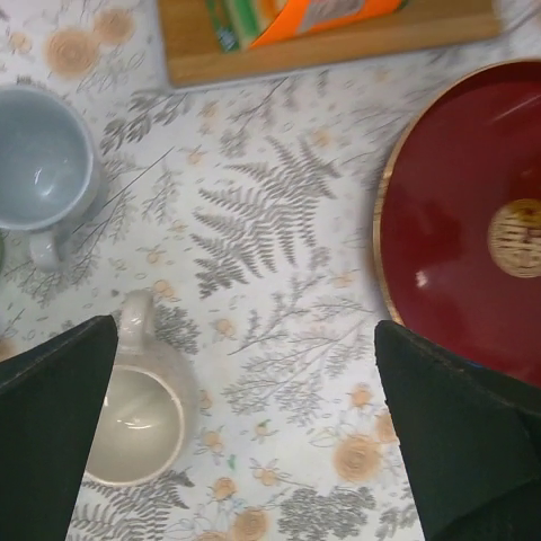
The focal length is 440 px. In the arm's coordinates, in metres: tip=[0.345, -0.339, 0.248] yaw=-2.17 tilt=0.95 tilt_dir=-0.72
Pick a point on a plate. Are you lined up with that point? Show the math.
Plate: pixel (490, 271)
Spot straight below the gripper: (205, 313)
Gap right in the picture ≈ 0.251 m
Gap up in the picture ≈ 0.036 m
Picture right, in the arm's axes = (cos(yaw), sin(yaw)) = (cos(-2.17), sin(-2.17)) = (-0.564, -0.826)
Picture up, in the arm's axes = (-sin(yaw), cos(yaw)) = (0.826, -0.564)
Move = gap right · picture right + gap up · picture up = 0.251 · (-0.564, -0.826) + 0.036 · (0.826, -0.564) = (-0.112, -0.228) m
Target = tip + move = (0.345, -0.339) + (-0.112, -0.228) = (0.233, -0.567) m
Distance to move = √((-0.112)² + (-0.228)²) = 0.254 m
Lined up (within 0.02 m)? 0.254 ≥ 0.02, so no
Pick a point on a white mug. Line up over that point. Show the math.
White mug: pixel (20, 158)
Spot straight below the gripper: (205, 313)
Gap right in the picture ≈ -0.132 m
Gap up in the picture ≈ 0.108 m
Picture right, in the arm's axes = (cos(yaw), sin(yaw)) = (cos(-2.17), sin(-2.17)) = (-0.564, -0.826)
Picture up, in the arm's axes = (-sin(yaw), cos(yaw)) = (0.826, -0.564)
Move = gap right · picture right + gap up · picture up = -0.132 · (-0.564, -0.826) + 0.108 · (0.826, -0.564) = (0.164, 0.048) m
Target = tip + move = (0.345, -0.339) + (0.164, 0.048) = (0.509, -0.291) m
Distance to move = √(0.164² + 0.048²) = 0.171 m
Lined up already (within 0.02 m)? 0.171 ≥ 0.02, so no
